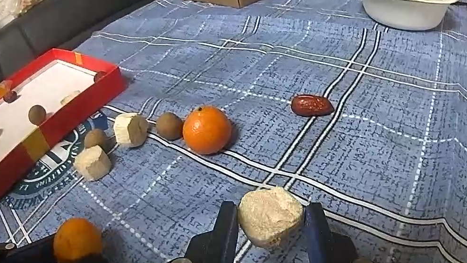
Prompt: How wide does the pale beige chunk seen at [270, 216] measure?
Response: 2.6 cm

